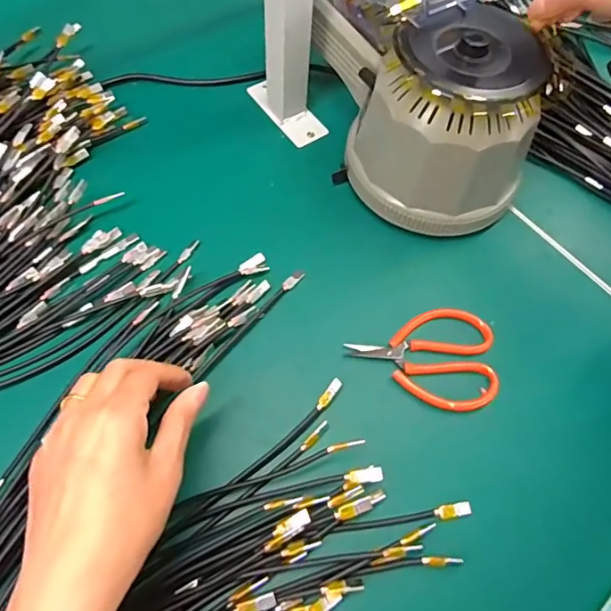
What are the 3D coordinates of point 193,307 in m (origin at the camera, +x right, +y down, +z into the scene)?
(-0.087, -0.002, 0.402)

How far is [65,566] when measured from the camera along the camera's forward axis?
0.805 ft

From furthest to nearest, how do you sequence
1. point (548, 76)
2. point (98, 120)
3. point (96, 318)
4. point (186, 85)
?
1. point (186, 85)
2. point (98, 120)
3. point (96, 318)
4. point (548, 76)

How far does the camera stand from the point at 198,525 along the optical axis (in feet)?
1.14

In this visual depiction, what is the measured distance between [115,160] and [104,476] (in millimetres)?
321

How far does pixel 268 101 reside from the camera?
495 millimetres

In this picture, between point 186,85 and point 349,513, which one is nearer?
point 349,513

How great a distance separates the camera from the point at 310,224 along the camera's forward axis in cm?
46.1

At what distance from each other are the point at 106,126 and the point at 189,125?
0.261 feet

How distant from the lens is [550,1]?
13.06 inches

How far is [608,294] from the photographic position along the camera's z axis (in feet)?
1.38

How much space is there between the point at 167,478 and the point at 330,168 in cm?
31.1

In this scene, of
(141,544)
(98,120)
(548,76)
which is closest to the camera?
(141,544)

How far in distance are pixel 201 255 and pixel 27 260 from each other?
0.451 feet

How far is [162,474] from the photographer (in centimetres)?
27.7

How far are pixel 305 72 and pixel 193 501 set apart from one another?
1.193 feet

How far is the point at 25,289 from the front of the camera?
0.40 meters

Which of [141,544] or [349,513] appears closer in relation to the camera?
[141,544]

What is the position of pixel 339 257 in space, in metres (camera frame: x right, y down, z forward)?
(0.032, -0.047, 0.450)

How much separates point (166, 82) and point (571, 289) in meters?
0.45

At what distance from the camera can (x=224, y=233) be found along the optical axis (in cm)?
45.4

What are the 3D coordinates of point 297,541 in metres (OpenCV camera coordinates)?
(-0.004, 0.142, 0.338)

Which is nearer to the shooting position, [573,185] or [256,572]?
[256,572]
